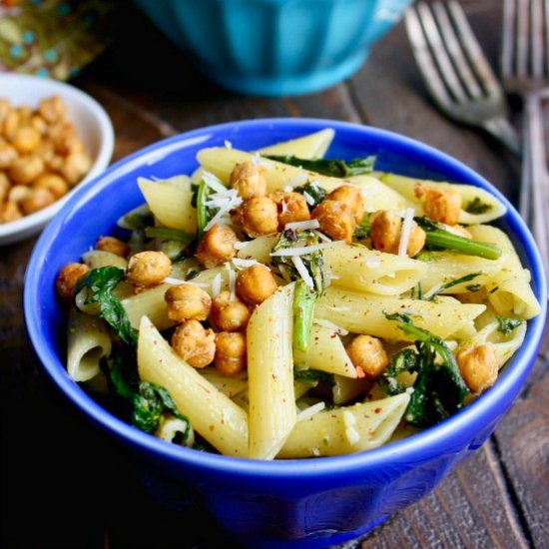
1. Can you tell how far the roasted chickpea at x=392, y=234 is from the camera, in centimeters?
27.6 centimeters
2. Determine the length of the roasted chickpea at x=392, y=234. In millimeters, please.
14 millimeters
